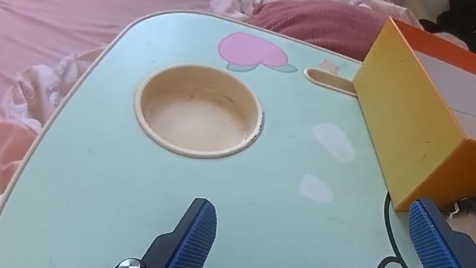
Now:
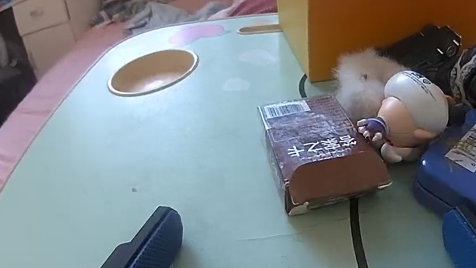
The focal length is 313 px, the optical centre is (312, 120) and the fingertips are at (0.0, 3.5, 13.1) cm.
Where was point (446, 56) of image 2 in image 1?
out of view
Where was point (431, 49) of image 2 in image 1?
out of view
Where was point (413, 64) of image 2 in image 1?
out of view
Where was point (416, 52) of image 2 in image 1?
out of view
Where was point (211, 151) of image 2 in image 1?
out of view
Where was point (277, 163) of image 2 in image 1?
out of view
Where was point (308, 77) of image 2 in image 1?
[392, 201]
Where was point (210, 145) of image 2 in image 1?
out of view
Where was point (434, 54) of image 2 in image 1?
out of view
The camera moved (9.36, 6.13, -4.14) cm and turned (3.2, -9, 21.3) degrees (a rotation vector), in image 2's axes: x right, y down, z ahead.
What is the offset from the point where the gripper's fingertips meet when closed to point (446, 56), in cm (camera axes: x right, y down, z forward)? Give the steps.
Same point in image 1: out of view, so can't triangulate
Depth ≈ 17.4 cm
Right of the camera ≈ 8.1 cm
Down from the camera ≈ -3.9 cm
From the fingertips = (right, down, depth) - fingertips = (8.1, -3.9, 17.4) - (0.0, 3.5, 13.1) = (8.1, -7.4, 4.3) cm
Is that point where the fingertips would close? no
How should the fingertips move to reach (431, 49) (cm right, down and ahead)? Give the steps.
Same point in image 1: out of view, so can't triangulate
Depth ≈ 18.2 cm
Right of the camera ≈ 7.4 cm
Down from the camera ≈ -4.4 cm
From the fingertips = (right, down, depth) - fingertips = (7.4, -4.4, 18.2) - (0.0, 3.5, 13.1) = (7.4, -7.9, 5.1) cm
Is that point where the fingertips would close? no
